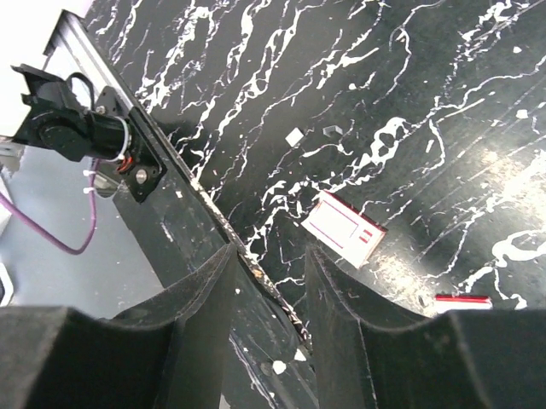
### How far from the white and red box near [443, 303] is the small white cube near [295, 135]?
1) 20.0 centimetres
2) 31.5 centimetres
1) 20.0 centimetres

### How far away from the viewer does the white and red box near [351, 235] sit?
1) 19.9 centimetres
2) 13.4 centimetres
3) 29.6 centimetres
3) 29.6 centimetres

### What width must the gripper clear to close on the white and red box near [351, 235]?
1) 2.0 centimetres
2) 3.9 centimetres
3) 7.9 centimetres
2) 3.9 centimetres

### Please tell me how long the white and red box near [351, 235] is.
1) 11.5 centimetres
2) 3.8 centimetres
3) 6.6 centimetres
3) 6.6 centimetres

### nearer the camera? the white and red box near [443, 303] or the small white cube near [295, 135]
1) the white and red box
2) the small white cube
1) the white and red box

